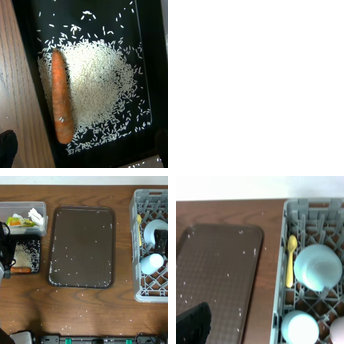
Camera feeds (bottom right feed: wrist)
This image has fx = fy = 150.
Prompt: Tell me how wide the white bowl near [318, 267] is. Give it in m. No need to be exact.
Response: 0.11 m, roughly.

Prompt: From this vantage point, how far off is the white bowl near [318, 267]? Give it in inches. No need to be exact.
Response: 14 in or so.

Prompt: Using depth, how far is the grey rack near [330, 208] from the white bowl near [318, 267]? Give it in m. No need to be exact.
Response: It comes to 0.21 m.

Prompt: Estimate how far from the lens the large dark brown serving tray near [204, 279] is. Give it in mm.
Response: About 471 mm.

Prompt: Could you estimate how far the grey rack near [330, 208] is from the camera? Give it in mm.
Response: The grey rack near [330, 208] sits about 455 mm away.

